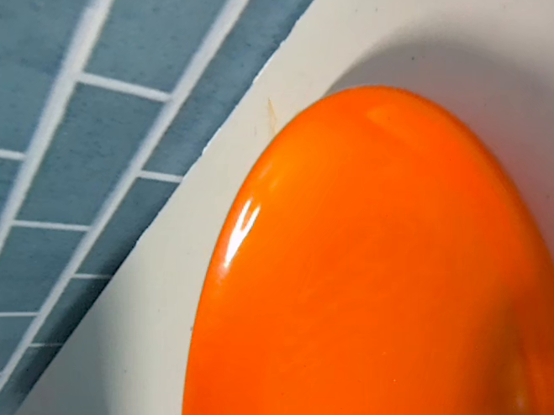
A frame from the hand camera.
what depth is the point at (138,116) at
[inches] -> The point at (138,116) sits about 12.2 inches away.
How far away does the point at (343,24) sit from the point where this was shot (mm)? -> It's about 188 millimetres away.
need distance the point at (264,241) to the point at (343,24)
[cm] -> 7.0 centimetres
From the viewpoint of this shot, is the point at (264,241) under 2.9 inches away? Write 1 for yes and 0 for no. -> 0
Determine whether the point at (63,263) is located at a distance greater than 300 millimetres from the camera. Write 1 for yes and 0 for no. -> 1
